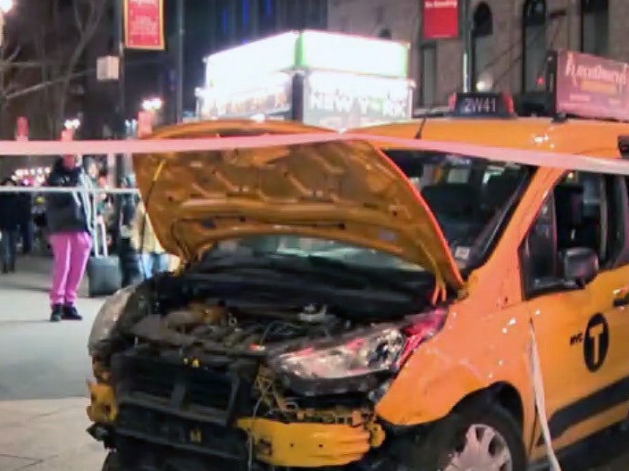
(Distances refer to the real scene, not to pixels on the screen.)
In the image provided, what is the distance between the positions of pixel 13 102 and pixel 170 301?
45.8 meters

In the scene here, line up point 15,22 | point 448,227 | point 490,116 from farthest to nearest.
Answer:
point 15,22 > point 490,116 > point 448,227

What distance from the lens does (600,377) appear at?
17.2 ft

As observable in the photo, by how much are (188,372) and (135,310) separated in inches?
34.0

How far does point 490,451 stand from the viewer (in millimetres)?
4591

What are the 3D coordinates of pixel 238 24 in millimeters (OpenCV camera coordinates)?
(-3368, -9338, 46513)

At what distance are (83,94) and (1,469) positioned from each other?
48934mm

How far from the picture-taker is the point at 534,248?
4.95m

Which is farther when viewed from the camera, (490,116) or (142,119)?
(142,119)

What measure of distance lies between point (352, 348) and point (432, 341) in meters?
0.34

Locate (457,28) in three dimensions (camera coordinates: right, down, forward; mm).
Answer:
(3438, -4977, 25058)

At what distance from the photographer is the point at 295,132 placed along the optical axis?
4419mm

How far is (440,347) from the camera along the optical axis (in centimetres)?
432

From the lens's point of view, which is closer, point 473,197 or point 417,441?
point 417,441

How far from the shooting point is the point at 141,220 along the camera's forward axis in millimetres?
12222

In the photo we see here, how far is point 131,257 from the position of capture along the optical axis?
13.2 meters

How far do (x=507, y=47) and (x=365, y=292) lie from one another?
26.1 meters

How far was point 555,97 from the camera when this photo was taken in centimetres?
1118

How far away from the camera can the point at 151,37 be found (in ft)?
58.0

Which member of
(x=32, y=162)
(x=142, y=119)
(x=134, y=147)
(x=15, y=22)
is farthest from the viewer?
(x=32, y=162)

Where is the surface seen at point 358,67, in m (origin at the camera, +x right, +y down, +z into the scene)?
(0.58, -2.19, 13.66)

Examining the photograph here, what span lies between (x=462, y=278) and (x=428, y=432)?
27.7 inches

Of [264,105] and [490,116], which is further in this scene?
[264,105]
